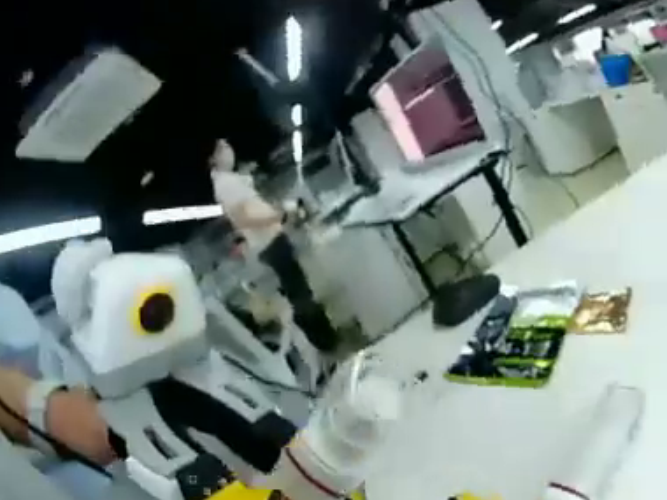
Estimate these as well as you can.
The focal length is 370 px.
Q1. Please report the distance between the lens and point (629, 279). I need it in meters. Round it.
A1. 0.3 metres

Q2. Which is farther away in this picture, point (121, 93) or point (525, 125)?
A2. point (525, 125)

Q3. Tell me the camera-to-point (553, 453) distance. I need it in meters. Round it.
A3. 0.2 metres

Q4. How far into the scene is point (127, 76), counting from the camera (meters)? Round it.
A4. 2.1 metres

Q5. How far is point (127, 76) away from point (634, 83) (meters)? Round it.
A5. 3.4 metres

